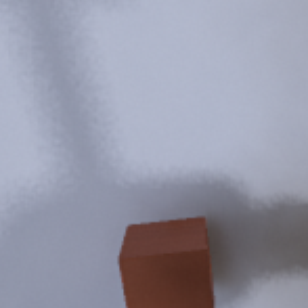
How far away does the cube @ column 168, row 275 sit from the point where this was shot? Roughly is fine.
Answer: Estimated at 191 millimeters.
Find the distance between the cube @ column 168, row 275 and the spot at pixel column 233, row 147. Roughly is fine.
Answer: Straight line: 53 millimeters.
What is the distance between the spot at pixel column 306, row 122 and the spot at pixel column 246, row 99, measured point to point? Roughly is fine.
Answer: I'd say 24 millimeters.
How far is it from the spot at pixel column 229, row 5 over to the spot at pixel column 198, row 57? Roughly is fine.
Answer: Close to 21 millimeters.
